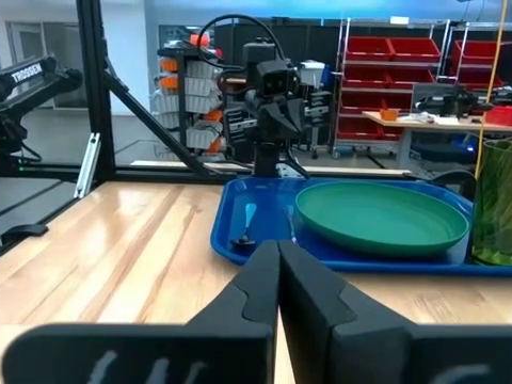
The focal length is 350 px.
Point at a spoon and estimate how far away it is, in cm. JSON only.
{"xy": [241, 243], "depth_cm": 47.5}
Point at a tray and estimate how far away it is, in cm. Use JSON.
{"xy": [269, 192], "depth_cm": 68.6}
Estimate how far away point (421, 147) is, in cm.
293.2
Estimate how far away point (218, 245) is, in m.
0.438
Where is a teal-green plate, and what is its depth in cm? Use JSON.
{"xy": [383, 220], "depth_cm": 55.9}
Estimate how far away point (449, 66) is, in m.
3.759
